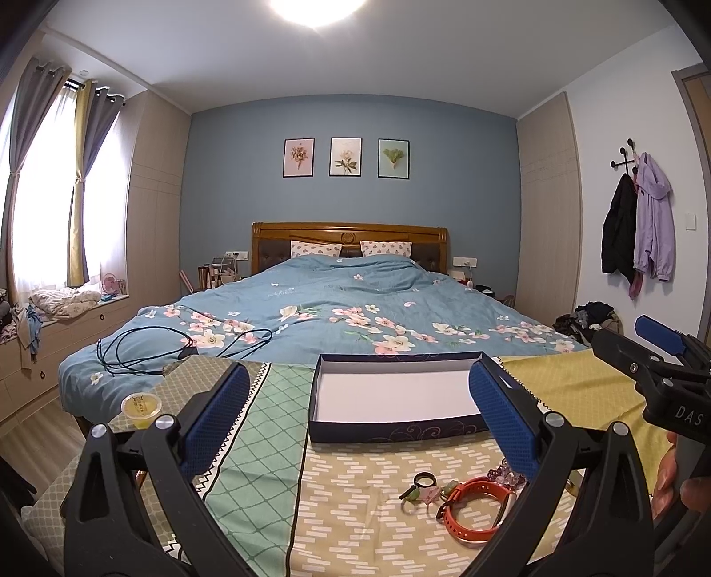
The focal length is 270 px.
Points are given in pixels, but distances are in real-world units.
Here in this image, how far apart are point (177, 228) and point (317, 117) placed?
1881mm

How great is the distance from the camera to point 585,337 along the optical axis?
4.089ft

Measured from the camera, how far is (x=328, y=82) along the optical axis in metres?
2.065

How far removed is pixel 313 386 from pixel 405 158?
251.7cm

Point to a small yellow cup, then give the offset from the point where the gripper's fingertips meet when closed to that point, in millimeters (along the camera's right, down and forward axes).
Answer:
(141, 410), offset (-259, 114, 92)

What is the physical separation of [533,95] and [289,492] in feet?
9.894

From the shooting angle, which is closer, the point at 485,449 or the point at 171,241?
the point at 485,449

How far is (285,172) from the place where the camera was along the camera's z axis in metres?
2.425

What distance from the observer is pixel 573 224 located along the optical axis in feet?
5.469

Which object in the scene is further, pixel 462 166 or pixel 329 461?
pixel 462 166

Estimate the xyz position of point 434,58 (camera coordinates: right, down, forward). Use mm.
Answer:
(607, -1814, 1550)

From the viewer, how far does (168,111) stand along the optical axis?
6.107 feet

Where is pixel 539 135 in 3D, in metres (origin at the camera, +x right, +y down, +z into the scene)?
(1.773, -1.473, 1.939)

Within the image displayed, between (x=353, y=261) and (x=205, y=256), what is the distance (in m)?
1.613

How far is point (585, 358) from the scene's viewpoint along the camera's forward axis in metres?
0.450

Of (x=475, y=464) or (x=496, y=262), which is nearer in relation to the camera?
(x=475, y=464)

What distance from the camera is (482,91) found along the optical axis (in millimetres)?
1913

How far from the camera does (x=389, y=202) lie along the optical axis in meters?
2.476
